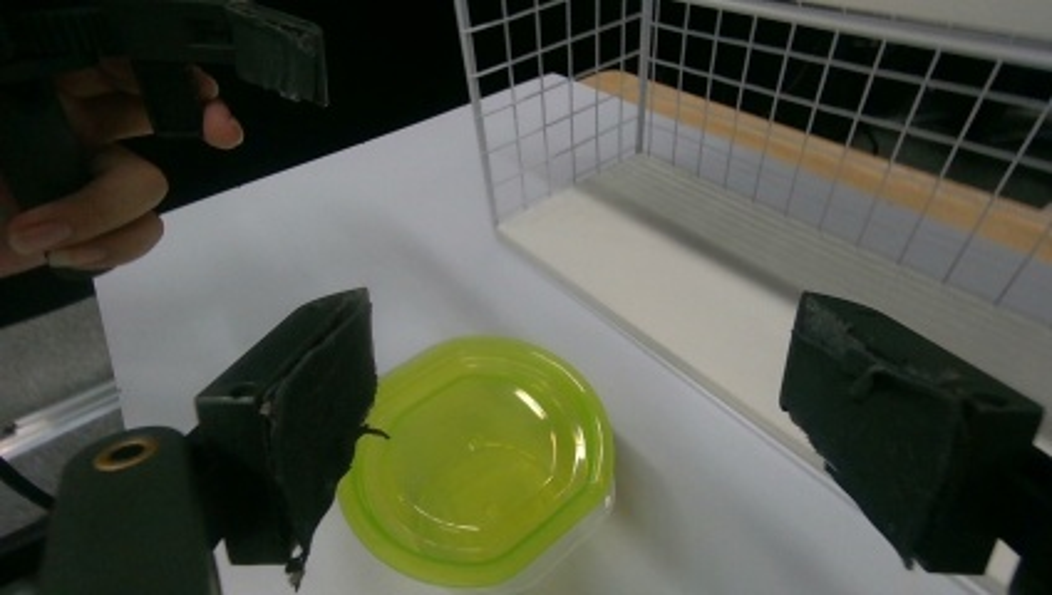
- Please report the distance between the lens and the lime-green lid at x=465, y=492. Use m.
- 0.199 m
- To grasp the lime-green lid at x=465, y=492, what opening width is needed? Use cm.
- 10.0 cm
